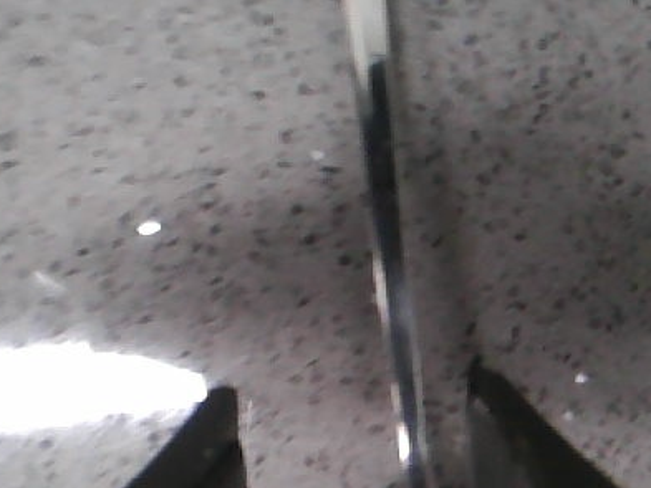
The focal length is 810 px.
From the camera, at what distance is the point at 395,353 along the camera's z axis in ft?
0.571

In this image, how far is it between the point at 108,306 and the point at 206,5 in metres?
0.065

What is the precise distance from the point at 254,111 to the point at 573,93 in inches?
2.63

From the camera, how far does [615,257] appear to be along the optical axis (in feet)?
0.570

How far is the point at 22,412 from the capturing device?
173mm

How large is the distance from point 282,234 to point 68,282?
45 mm

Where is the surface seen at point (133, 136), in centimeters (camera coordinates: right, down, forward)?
(-3.9, -2.2, 16.7)

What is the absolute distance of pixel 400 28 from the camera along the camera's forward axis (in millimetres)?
166

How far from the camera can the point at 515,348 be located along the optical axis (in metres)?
0.175

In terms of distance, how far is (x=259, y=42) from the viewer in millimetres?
166

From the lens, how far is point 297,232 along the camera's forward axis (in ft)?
0.560

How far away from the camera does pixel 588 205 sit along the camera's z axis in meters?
0.172

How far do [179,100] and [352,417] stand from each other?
76 mm

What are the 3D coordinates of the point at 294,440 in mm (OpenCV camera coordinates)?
(-7, 42, 176)

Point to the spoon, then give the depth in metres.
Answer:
(380, 220), 0.171 metres
